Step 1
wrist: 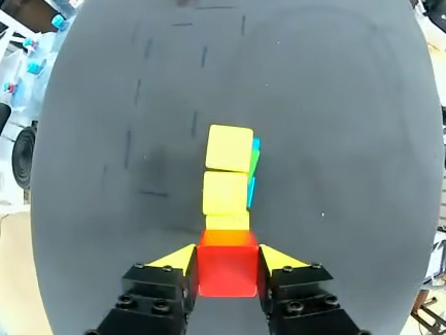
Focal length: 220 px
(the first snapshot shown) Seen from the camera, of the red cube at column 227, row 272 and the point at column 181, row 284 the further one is the red cube at column 227, row 272.
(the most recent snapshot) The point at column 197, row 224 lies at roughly 0.240 metres from the camera.
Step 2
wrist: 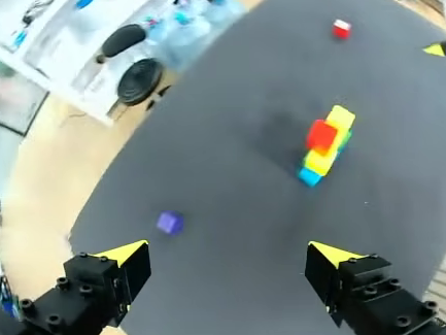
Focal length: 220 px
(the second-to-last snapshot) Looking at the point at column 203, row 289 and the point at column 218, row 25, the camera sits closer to the point at column 203, row 289.
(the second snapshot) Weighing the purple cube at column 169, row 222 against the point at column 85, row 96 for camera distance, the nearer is the purple cube at column 169, row 222.
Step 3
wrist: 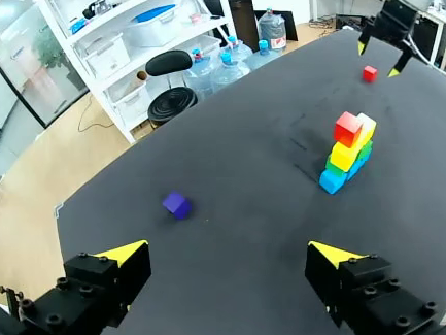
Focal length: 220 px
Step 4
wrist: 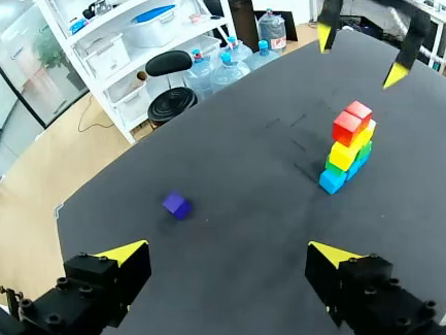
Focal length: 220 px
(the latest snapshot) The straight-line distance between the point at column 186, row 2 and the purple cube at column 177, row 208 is 1.899 metres.
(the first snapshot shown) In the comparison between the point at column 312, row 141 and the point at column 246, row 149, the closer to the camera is the point at column 246, row 149.
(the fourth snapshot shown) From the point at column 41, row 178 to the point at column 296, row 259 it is 2.468 metres.
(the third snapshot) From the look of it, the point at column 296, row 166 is 0.356 metres from the camera.
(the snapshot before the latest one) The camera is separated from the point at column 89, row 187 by 0.438 metres.
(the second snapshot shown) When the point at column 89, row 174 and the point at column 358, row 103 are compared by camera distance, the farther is the point at column 89, row 174.
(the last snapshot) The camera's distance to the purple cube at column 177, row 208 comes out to 0.331 metres.
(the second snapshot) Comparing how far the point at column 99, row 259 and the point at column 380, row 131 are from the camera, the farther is the point at column 380, row 131.
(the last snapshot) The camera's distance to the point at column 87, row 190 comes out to 0.436 metres.
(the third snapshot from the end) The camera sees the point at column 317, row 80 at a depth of 0.372 metres.
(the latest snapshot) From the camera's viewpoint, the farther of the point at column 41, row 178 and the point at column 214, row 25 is the point at column 41, row 178.
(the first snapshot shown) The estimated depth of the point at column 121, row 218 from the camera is 0.249 metres.
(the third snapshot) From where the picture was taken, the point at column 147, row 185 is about 0.403 metres away.
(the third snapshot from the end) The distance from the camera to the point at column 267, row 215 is 0.340 metres.
